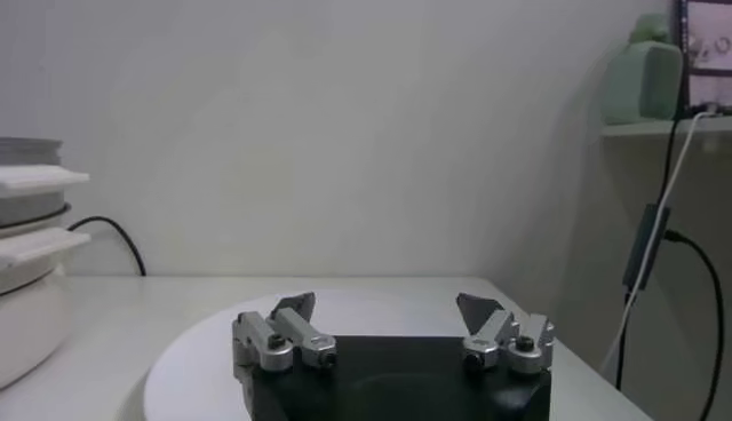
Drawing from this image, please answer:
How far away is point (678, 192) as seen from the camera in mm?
723

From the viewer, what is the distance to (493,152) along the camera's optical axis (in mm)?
666

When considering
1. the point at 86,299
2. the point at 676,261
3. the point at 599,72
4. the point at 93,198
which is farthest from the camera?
the point at 676,261

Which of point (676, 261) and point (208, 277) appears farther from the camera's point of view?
point (676, 261)

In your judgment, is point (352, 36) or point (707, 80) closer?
point (352, 36)

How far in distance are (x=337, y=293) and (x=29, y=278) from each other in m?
0.356

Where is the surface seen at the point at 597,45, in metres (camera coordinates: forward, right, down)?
(0.656, 0.402, -0.295)

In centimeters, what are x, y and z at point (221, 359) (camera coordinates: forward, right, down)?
(37.6, -15.0, 14.9)

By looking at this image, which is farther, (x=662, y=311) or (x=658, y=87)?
(x=662, y=311)

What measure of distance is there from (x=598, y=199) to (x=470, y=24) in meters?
0.403

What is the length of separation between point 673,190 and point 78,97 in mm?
1060

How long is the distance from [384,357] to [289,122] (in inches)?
20.71

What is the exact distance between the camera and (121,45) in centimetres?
56.8

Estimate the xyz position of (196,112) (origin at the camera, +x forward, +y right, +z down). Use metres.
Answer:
(0.595, -0.278, -0.159)

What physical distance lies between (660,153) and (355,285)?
62.7 cm

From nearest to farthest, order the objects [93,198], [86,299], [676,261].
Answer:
[86,299] → [93,198] → [676,261]

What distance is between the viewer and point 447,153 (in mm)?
656

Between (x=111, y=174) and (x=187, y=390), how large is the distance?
0.434 m

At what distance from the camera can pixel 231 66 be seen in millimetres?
589

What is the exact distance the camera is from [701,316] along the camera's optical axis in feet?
2.619

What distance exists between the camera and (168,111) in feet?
1.938

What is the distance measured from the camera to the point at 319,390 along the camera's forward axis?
128 millimetres

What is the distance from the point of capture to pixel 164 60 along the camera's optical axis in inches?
22.72
